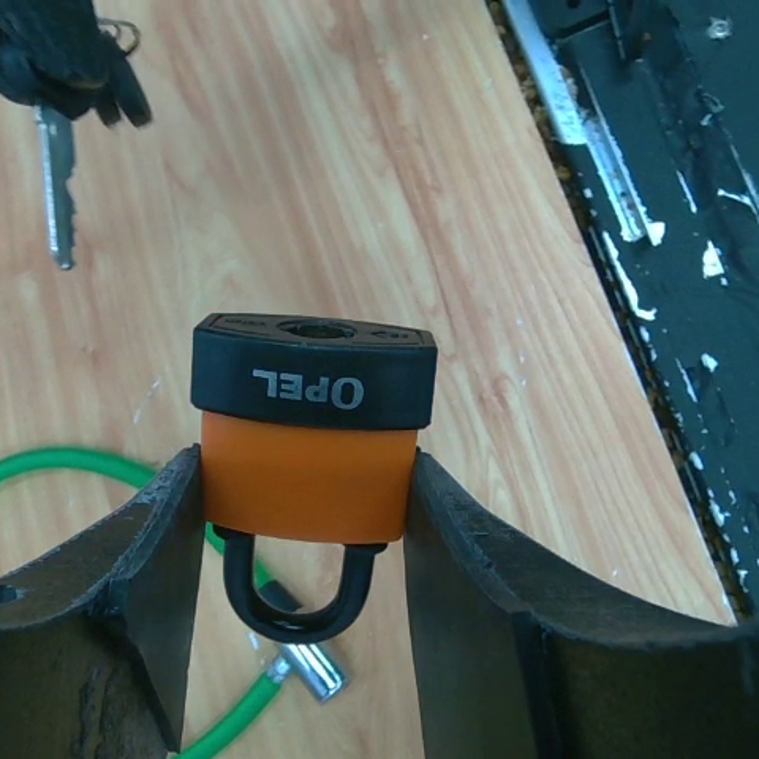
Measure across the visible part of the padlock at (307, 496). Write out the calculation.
Actual size ≈ 6.9 cm
Opposite edges: (300, 643), (316, 318)
Size in pixels = √((316 − 300)² + (643 − 318)²) = 325 px
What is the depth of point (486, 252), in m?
0.33
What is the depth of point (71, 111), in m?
0.12
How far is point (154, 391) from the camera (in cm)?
37.3
